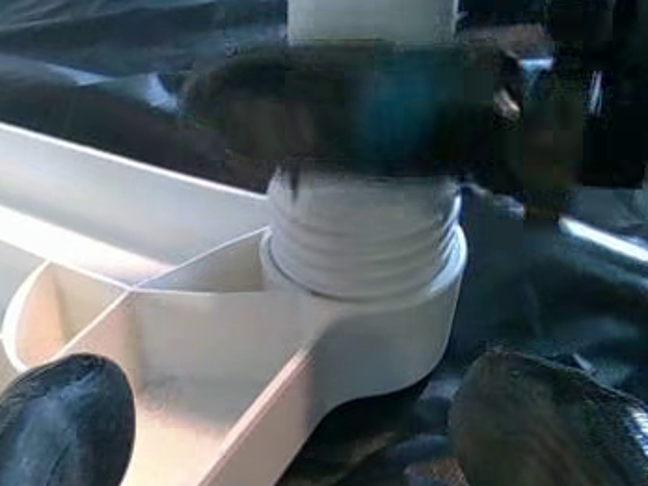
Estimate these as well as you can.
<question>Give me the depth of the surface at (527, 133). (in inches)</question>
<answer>Looks like 6.4in.</answer>
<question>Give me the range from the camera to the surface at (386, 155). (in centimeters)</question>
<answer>Depth: 16.6cm.</answer>
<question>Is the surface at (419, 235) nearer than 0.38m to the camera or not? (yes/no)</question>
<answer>yes</answer>
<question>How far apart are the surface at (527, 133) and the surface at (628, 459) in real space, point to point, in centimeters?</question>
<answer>About 10.1cm, straight-line.</answer>
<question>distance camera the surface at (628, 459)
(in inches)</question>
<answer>About 2.8in from the camera.</answer>
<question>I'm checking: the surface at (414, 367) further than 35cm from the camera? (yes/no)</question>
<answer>no</answer>
